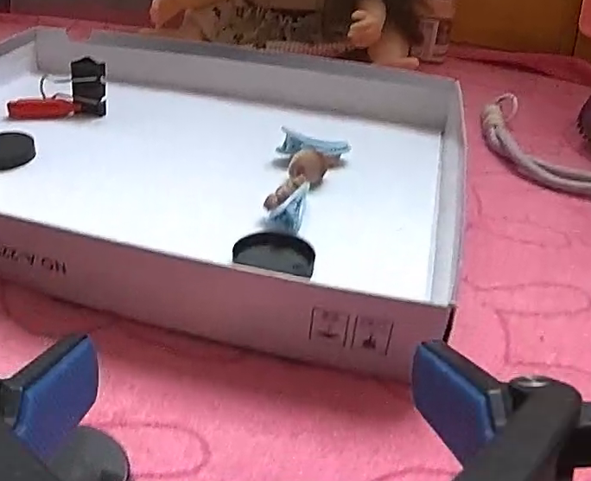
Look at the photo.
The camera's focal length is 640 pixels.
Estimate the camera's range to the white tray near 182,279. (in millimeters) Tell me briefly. The range from the camera to the white tray near 182,279 is 214 millimeters.
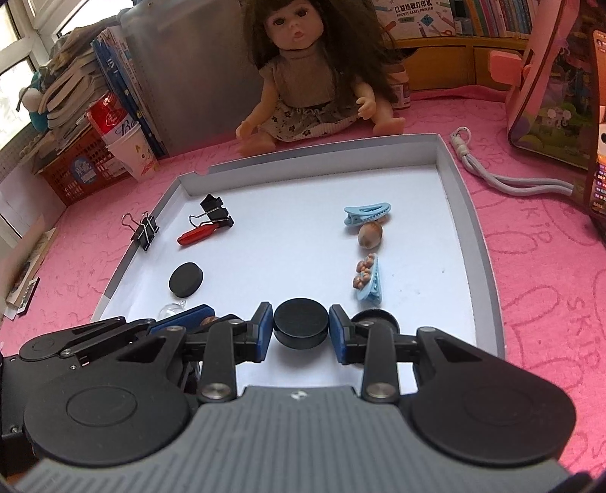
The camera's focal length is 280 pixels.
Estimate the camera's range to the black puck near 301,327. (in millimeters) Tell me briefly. The range from the camera to the black puck near 301,327 is 142 millimeters.
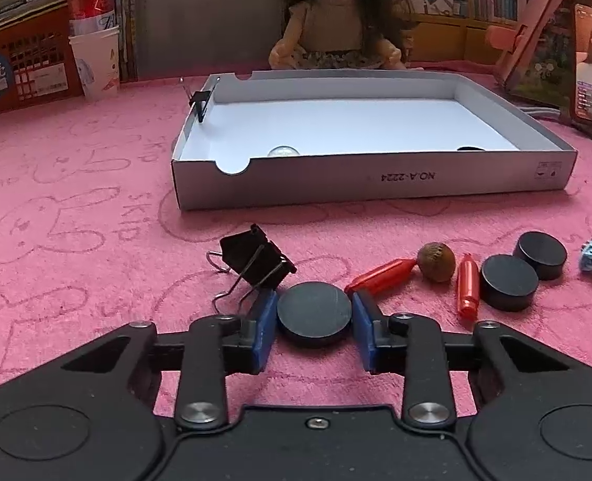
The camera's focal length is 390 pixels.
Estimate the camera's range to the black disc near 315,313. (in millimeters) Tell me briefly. The range from the camera to the black disc near 315,313 is 166 millimeters.
